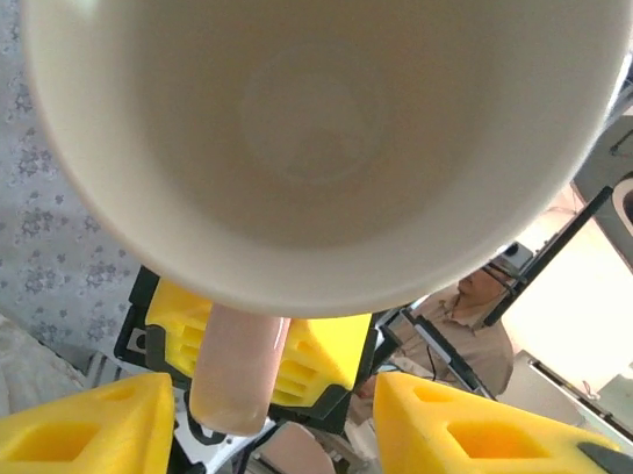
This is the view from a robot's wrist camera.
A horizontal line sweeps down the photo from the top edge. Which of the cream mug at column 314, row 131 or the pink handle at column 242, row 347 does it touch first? the cream mug
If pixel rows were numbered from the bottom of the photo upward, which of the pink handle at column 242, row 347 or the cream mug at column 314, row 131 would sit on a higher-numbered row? the cream mug
